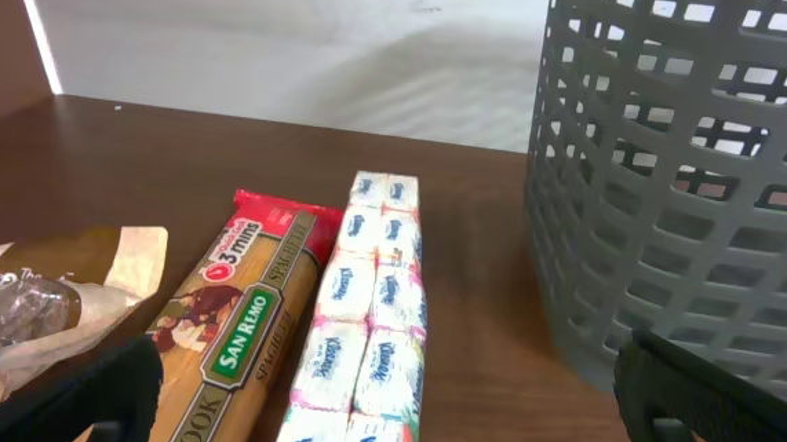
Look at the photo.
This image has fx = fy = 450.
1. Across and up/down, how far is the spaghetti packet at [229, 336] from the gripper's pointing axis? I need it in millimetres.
left by 100 millimeters, down by 116 millimeters
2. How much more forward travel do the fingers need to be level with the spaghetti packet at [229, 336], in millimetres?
129 millimeters
